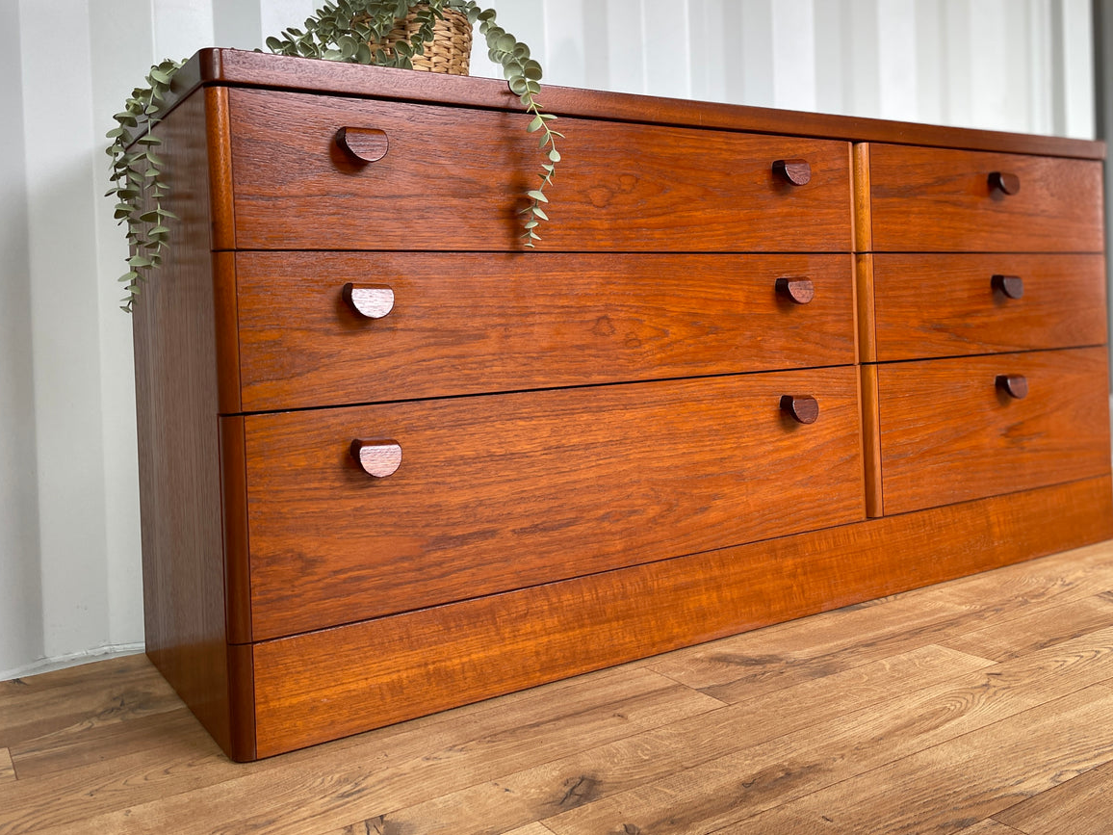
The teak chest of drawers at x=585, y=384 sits 1.74 m from the camera.
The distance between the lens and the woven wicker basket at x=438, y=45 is 1.74 m.
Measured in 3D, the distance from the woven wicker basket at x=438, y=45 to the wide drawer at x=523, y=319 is 0.37 m.
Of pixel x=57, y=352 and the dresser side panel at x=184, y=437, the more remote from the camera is pixel x=57, y=352.
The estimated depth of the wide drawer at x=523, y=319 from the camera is 1.69 m.
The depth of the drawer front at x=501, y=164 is 1.68 m.
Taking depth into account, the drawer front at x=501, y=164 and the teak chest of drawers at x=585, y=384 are 0.29 m apart.
